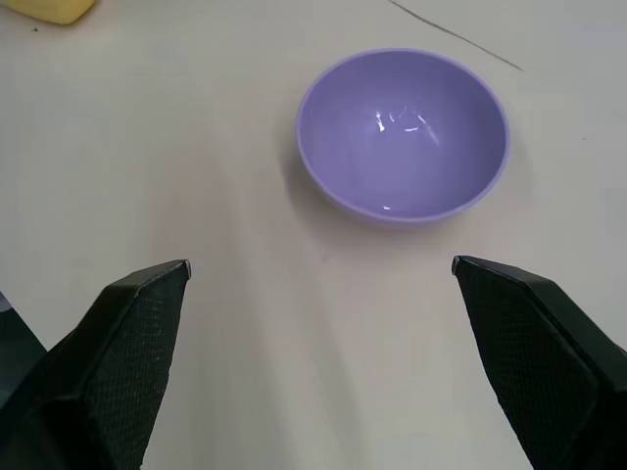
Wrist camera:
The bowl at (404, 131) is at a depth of 27.8 cm.
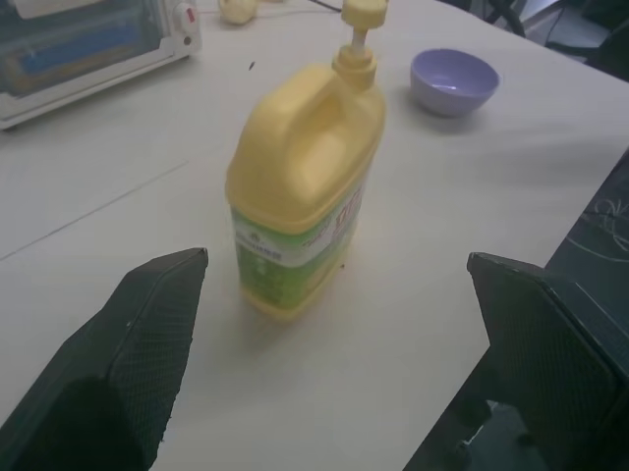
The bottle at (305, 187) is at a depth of 19.1 cm.
